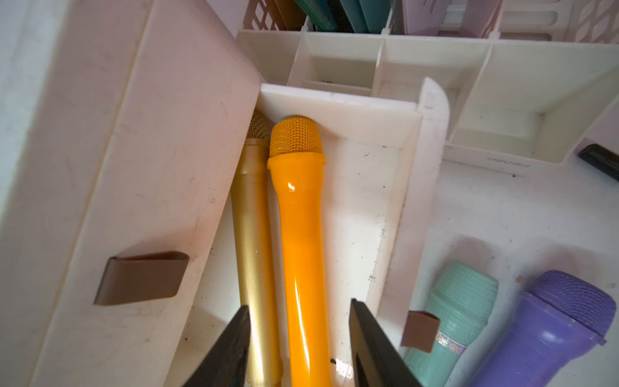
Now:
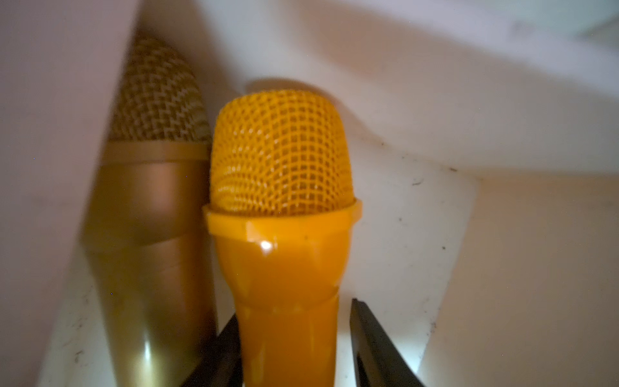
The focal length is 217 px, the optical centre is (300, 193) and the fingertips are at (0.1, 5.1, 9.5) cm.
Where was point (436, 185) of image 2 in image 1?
[376, 155]
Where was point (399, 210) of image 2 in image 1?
[358, 169]
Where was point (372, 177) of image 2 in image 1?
[343, 154]
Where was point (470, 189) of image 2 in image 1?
[394, 155]
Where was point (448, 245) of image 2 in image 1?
[386, 185]
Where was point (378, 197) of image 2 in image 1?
[346, 164]
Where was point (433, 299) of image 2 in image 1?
[381, 215]
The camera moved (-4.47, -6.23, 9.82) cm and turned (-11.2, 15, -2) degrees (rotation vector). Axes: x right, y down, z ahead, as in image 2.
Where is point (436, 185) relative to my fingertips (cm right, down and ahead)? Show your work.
Match in image 1: (376, 155)
Lens distortion: small
With the camera's turn undone = (376, 155) rotated by (11.2, -15, 2) degrees = (320, 114)
Parallax in x = 320 − 436 = -116 px
Pixels from centre = 320 − 300 = 20 px
Depth = (focal length × move right − pixels from centre × move ahead) ÷ parallax = (217 × (-4.47) − 20 × 9.82) ÷ (-116) = (-969.99 − 196.4) ÷ (-116) = -1166.39 ÷ (-116) = 10.1 cm
Right of the camera = (x − centre x) × depth ÷ focal length = (436 − 300) × 10.1 ÷ 217 = 6.3 cm
Down from the camera = (y − centre y) × depth ÷ focal length = (185 − 193) × 10.1 ÷ 217 = -0.4 cm
From the fingertips = (right, down, depth) − fingertips = (6.3, -0.4, 10.1) − (0.1, 5.1, 9.5) = (6.2, -5.5, 0.6) cm
Between the fingers? no
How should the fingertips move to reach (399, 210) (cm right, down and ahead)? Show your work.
Match in image 1: (358, 169)
Lens distortion: small
With the camera's turn undone = (358, 169) rotated by (11.2, -15, 2) degrees = (302, 127)
Parallax in x = 302 − 399 = -97 px
Pixels from centre = 302 − 300 = 2 px
Depth = (focal length × move right − pixels from centre × move ahead) ÷ parallax = (217 × (-4.47) − 2 × 9.82) ÷ (-97) = (-969.99 − 19.64) ÷ (-97) = -989.63 ÷ (-97) = 10.2 cm
Right of the camera = (x − centre x) × depth ÷ focal length = (399 − 300) × 10.2 ÷ 217 = 4.7 cm
Down from the camera = (y − centre y) × depth ÷ focal length = (210 − 193) × 10.2 ÷ 217 = 0.8 cm
From the fingertips = (right, down, depth) − fingertips = (4.7, 0.8, 10.2) − (0.1, 5.1, 9.5) = (4.6, -4.3, 0.7) cm
Between the fingers? no
